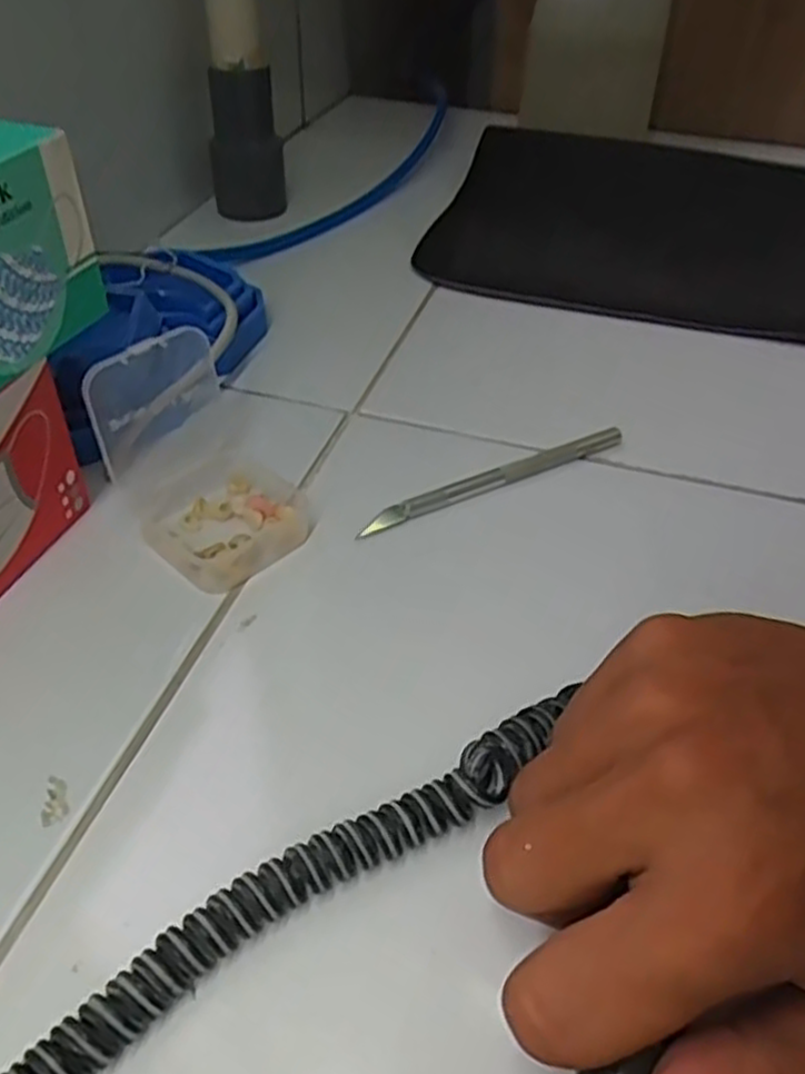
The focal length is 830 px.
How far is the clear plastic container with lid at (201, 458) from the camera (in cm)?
32.5
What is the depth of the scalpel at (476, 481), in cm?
36.6
